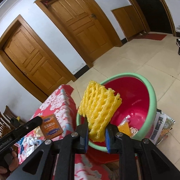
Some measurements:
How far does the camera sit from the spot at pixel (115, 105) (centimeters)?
Roughly 9.3cm.
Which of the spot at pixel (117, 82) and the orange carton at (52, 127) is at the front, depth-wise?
The orange carton at (52, 127).
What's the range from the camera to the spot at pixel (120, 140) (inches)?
Roughly 2.6in.
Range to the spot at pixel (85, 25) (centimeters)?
Roughly 158.1cm.
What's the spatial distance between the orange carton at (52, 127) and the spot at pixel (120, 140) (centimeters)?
Roughly 13.7cm.
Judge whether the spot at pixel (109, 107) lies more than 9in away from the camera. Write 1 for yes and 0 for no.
0
